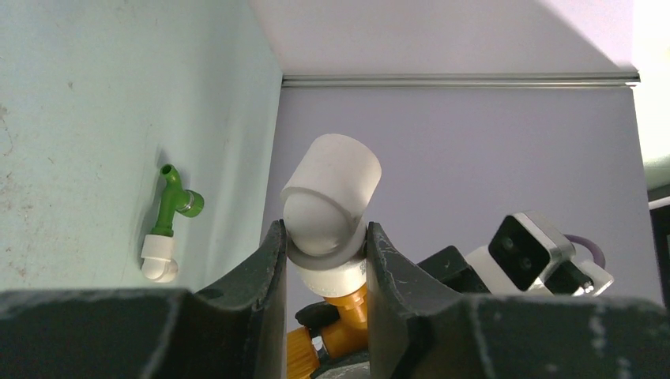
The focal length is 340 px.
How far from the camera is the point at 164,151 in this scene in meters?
0.474

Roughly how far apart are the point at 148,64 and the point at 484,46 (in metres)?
0.761

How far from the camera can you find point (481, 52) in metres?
0.864

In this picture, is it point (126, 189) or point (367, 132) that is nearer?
point (126, 189)

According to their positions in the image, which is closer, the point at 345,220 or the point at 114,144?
the point at 345,220

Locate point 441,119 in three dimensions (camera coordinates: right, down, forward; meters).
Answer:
(0.290, -0.197, 0.945)

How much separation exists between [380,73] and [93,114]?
0.764 m

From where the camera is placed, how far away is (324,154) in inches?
5.36

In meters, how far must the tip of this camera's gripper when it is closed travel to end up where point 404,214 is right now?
0.763

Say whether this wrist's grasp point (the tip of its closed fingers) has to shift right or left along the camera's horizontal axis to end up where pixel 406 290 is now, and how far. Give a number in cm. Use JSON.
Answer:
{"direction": "right", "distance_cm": 1.8}

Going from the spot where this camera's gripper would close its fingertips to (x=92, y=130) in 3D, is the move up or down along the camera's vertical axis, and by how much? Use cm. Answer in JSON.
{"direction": "up", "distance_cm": 8.1}

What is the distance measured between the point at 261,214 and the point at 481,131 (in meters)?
0.628

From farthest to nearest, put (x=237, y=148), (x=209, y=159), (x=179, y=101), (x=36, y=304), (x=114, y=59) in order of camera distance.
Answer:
(x=237, y=148) > (x=209, y=159) > (x=179, y=101) > (x=114, y=59) > (x=36, y=304)

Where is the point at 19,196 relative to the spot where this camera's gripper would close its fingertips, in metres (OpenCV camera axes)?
(-0.270, -0.013, 0.139)

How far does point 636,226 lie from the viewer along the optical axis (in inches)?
32.84

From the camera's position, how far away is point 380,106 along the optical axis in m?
0.974

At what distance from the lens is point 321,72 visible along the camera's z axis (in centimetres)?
97.5

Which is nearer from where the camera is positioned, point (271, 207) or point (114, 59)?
point (114, 59)

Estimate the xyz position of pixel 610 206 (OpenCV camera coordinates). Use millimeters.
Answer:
(691, 41, 849)

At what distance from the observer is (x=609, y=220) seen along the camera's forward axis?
2.761 feet

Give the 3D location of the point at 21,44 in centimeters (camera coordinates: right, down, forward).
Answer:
(-26.8, -12.4, 28.6)

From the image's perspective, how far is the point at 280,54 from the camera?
90.4 centimetres

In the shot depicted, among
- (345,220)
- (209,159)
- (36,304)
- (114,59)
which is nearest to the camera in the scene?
(36,304)

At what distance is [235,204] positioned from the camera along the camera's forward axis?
2.284 ft

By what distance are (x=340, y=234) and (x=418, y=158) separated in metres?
0.832

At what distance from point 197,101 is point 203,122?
3.7 centimetres

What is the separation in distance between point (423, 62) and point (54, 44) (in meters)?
0.808
